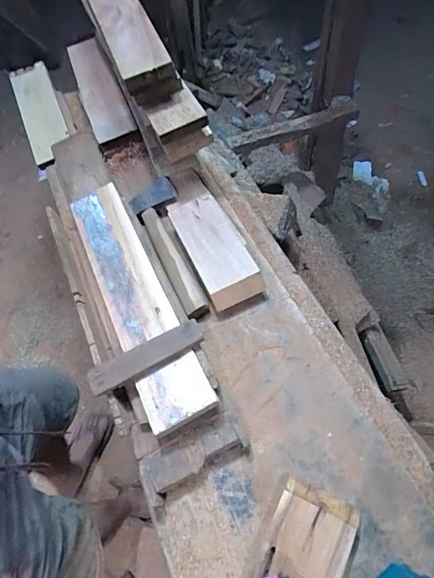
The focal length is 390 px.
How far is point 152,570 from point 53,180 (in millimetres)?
1104

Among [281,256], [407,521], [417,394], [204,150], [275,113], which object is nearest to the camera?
[407,521]

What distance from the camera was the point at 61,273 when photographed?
5.382ft

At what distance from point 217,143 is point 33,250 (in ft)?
3.34

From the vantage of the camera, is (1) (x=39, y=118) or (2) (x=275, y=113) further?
(2) (x=275, y=113)

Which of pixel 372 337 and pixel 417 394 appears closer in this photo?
pixel 372 337

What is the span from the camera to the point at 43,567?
555mm

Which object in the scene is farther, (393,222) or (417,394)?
(393,222)

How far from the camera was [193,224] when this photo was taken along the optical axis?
832 mm

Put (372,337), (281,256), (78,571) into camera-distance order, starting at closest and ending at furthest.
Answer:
(78,571) < (281,256) < (372,337)

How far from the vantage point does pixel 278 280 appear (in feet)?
2.58

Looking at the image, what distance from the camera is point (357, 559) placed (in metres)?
0.53

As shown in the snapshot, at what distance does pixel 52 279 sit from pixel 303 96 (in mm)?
1782

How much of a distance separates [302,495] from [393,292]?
1330 millimetres

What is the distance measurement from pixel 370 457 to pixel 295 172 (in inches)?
46.70

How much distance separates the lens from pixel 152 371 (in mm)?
617

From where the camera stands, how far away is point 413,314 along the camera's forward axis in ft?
5.34

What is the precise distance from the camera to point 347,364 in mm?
686

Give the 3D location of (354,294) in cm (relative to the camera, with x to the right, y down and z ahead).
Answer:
(46.0, 1.7, 129.7)

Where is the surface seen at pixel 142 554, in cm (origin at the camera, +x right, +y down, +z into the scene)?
(-21.5, 76.5, 111.6)

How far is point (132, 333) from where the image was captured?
26.08 inches

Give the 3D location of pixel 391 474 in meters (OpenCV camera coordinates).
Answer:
(0.261, 0.278, 0.578)

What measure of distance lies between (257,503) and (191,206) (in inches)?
23.27
